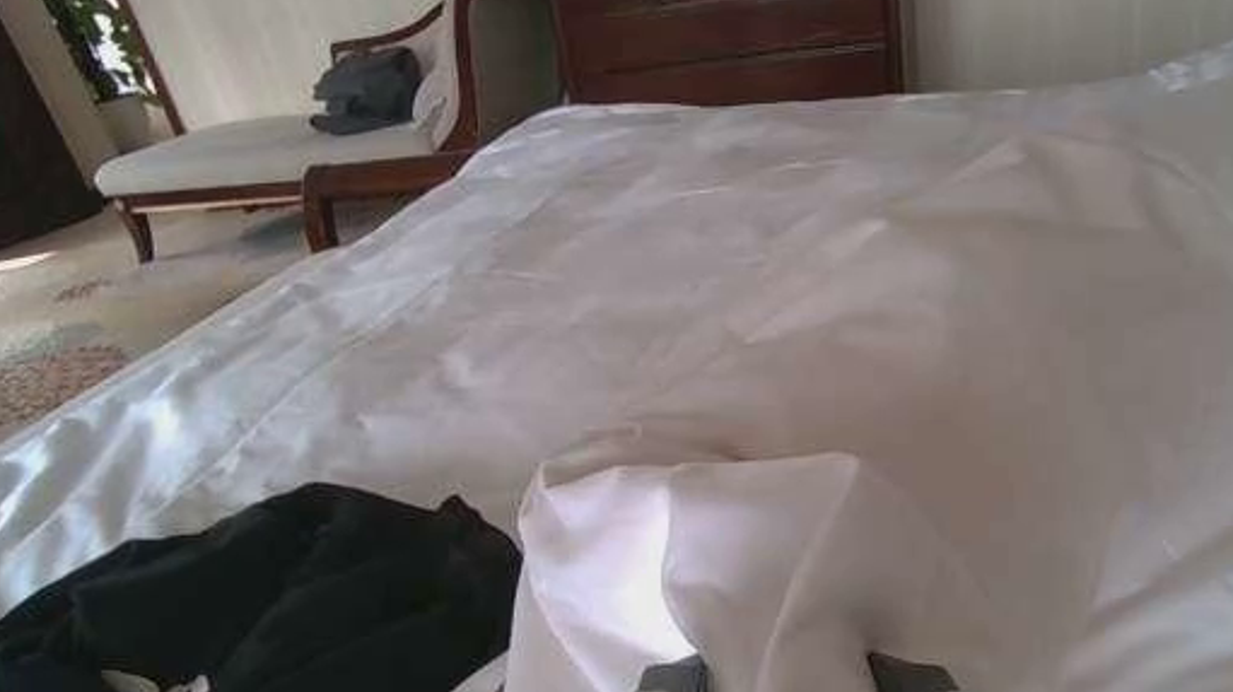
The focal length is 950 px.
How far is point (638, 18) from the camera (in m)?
3.06
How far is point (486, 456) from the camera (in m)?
0.74
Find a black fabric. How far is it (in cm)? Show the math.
Location: (367, 88)
Endpoints: (320, 99), (418, 83)
Span in pixels = √((418 − 320)² + (99 − 83)²) = 99 px
Actual span ≈ 35.9 cm
Distance from the camera = focal length × actual span ÷ span in pixels = 950 × 35.9 ÷ 99 = 344.5 cm
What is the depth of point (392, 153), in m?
3.23
